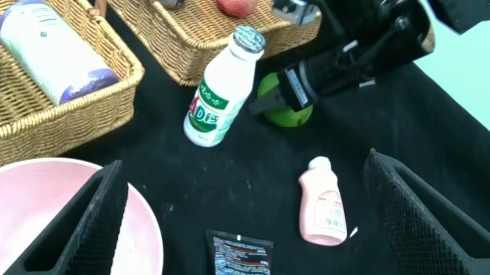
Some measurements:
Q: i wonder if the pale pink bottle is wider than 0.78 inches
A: Yes.
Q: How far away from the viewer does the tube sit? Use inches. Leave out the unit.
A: 12.6
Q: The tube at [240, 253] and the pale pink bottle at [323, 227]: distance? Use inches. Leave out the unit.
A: 4.0
